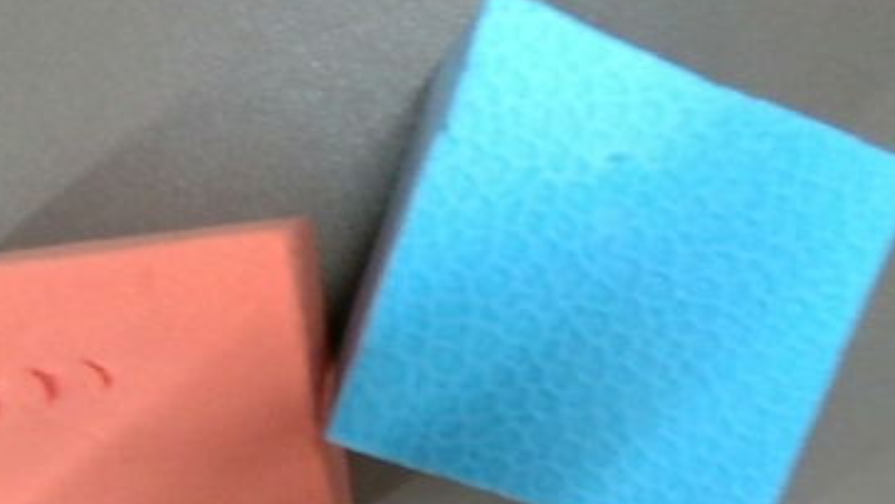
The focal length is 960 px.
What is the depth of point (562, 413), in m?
0.124
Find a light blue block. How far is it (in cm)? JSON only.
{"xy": [631, 258], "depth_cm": 12.1}
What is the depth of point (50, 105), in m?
0.171
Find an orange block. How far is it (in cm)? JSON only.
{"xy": [102, 502], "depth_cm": 12.7}
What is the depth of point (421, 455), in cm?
12.5
